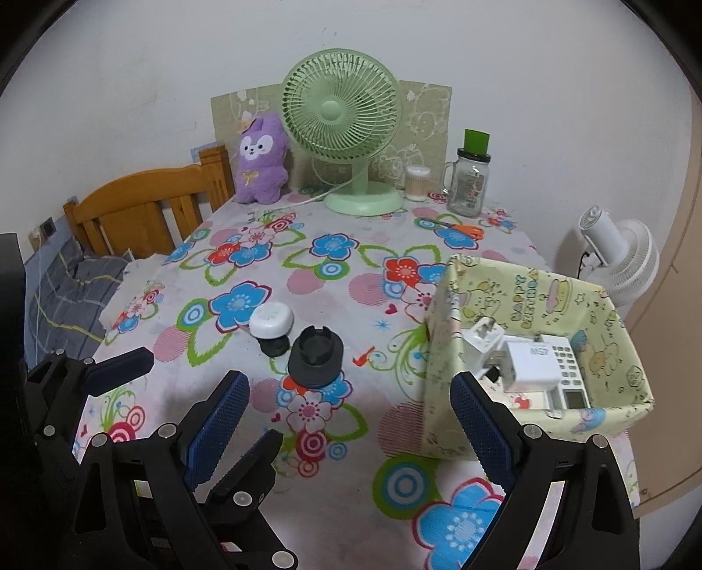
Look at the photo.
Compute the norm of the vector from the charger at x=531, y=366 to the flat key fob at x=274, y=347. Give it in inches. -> 10.0 inches
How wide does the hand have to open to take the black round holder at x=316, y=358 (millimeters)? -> 55 millimeters
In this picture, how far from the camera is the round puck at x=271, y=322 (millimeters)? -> 274 millimeters
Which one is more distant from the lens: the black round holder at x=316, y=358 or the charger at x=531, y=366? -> the black round holder
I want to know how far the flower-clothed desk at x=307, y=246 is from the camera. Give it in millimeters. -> 430 millimeters
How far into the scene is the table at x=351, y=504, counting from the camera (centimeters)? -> 16.3 centimeters
